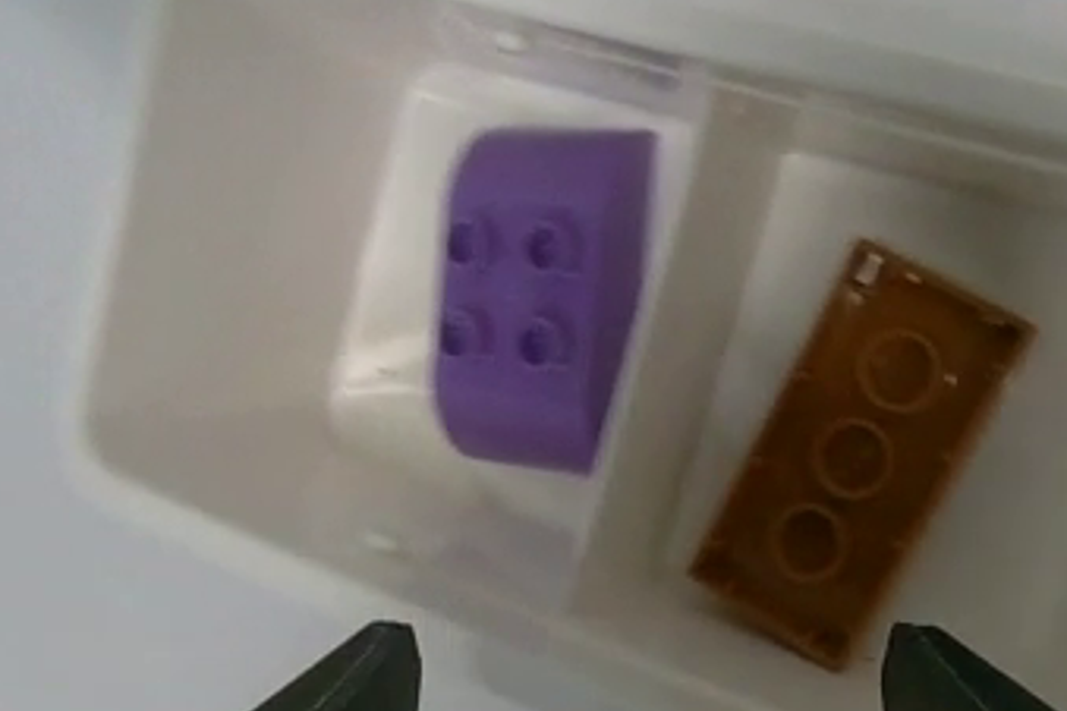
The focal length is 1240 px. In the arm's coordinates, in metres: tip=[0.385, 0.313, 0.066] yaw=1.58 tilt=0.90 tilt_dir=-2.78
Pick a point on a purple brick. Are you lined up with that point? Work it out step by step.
Purple brick: pixel (533, 291)
Spot straight below the gripper: (797, 592)
Error right in the image ≈ -0.043 m
Error up in the image ≈ 0.050 m
Image right, in the arm's axes = (cos(yaw), sin(yaw)) = (cos(1.58), sin(1.58)) = (-0.009, 1.000)
Image up, in the arm's axes = (-sin(yaw), cos(yaw)) = (-1.000, -0.009)
Move = error right * image right + error up * image up = -0.043 * (-0.009, 1.000) + 0.050 * (-1.000, -0.009) = (-0.050, -0.043) m
Goal = tip + move = (0.385, 0.313) + (-0.050, -0.043) = (0.335, 0.270) m
Distance to move = sqrt((-0.050)^2 + (-0.043)^2) = 0.066 m
Lined up (within 0.02 m)? 0.066 >= 0.02, so no
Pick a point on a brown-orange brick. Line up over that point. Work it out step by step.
Brown-orange brick: pixel (863, 448)
Spot straight below the gripper: (797, 592)
Error right in the image ≈ 0.011 m
Error up in the image ≈ 0.024 m
Image right, in the arm's axes = (cos(yaw), sin(yaw)) = (cos(1.58), sin(1.58)) = (-0.009, 1.000)
Image up, in the arm's axes = (-sin(yaw), cos(yaw)) = (-1.000, -0.009)
Move = error right * image right + error up * image up = 0.011 * (-0.009, 1.000) + 0.024 * (-1.000, -0.009) = (-0.024, 0.011) m
Goal = tip + move = (0.385, 0.313) + (-0.024, 0.011) = (0.361, 0.324) m
Distance to move = sqrt((-0.024)^2 + 0.011^2) = 0.026 m
Lined up to begin with (within 0.02 m)? 0.026 >= 0.02, so no
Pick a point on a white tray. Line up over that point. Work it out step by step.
White tray: pixel (240, 174)
Spot straight below the gripper: (797, 592)
Error right in the image ≈ -0.094 m
Error up in the image ≈ 0.073 m
Image right, in the arm's axes = (cos(yaw), sin(yaw)) = (cos(1.58), sin(1.58)) = (-0.009, 1.000)
Image up, in the arm's axes = (-sin(yaw), cos(yaw)) = (-1.000, -0.009)
Move = error right * image right + error up * image up = -0.094 * (-0.009, 1.000) + 0.073 * (-1.000, -0.009) = (-0.072, -0.095) m
Goal = tip + move = (0.385, 0.313) + (-0.072, -0.095) = (0.313, 0.218) m
Distance to move = sqrt((-0.072)^2 + (-0.095)^2) = 0.119 m
Lined up to begin with (within 0.02 m)? 0.119 >= 0.02, so no
